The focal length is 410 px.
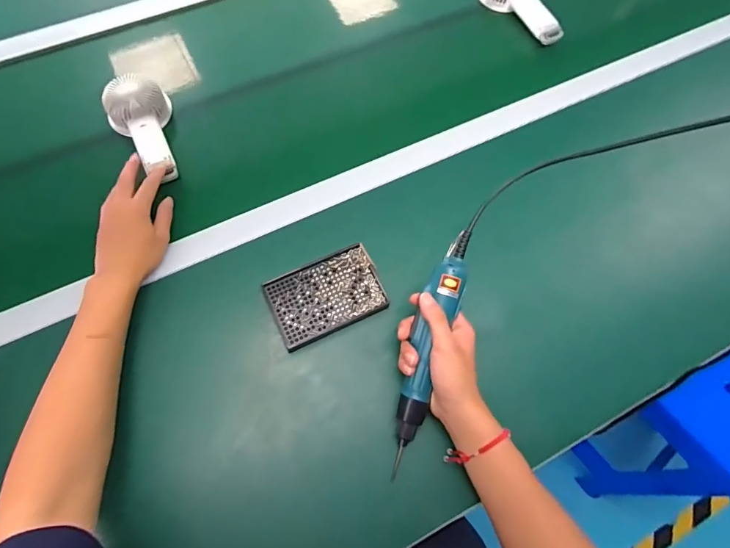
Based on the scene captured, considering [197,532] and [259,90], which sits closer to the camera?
[197,532]

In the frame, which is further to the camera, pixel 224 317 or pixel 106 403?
pixel 224 317

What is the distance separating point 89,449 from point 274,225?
328 millimetres

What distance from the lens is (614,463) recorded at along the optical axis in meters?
1.048

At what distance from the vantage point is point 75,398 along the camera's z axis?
38.1cm

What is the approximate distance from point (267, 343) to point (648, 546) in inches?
48.07

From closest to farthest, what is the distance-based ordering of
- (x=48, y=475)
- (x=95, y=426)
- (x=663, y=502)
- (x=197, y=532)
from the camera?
(x=48, y=475) < (x=95, y=426) < (x=197, y=532) < (x=663, y=502)

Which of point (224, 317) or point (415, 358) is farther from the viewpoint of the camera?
point (224, 317)

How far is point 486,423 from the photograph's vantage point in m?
0.419

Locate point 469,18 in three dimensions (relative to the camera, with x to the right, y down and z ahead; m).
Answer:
(0.189, -0.470, 0.776)

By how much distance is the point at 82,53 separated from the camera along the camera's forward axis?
704mm

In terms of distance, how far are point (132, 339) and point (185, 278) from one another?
0.304ft

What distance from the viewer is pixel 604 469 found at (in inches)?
42.04

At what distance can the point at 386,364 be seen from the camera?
50.5 centimetres

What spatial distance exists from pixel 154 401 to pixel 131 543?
0.139 metres

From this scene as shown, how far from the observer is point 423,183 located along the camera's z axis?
1.957 ft

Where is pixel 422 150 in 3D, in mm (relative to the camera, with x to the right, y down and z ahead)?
(81, -179, 605)

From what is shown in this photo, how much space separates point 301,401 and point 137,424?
180mm

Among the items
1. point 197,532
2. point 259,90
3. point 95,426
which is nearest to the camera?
point 95,426

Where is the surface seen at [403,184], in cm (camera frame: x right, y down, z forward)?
(5.3, -12.8, 59.4)

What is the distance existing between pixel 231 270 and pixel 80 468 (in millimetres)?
260

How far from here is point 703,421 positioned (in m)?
0.924

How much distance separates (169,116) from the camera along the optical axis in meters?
0.591
